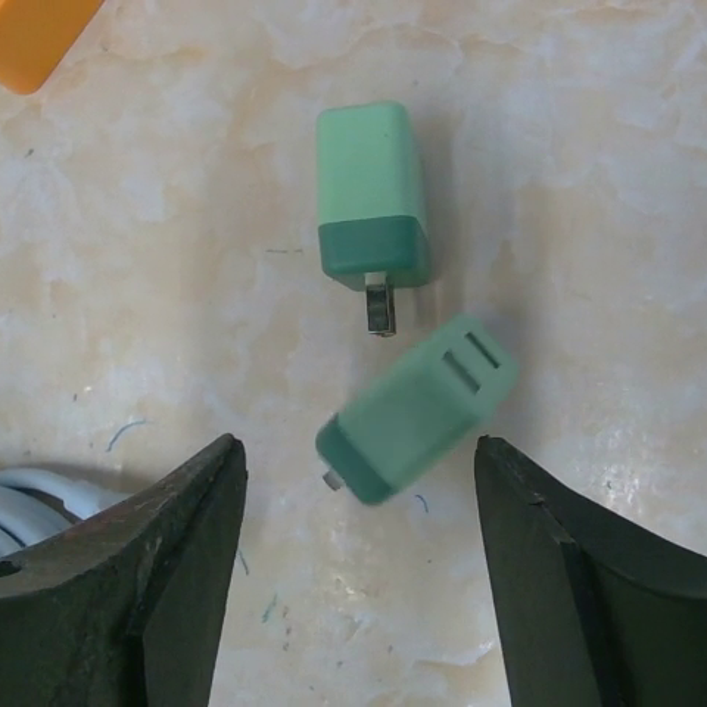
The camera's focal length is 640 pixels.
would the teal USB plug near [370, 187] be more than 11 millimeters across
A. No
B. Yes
B.
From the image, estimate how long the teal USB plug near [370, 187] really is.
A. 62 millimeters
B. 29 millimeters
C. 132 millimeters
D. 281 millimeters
A.
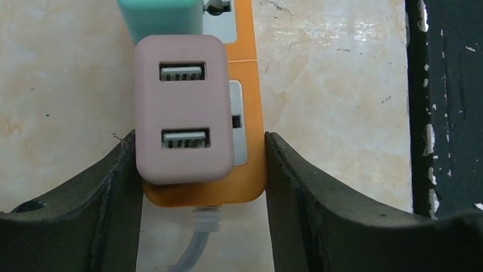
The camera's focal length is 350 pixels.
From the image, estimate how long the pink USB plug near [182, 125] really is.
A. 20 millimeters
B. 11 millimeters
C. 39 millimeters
C.
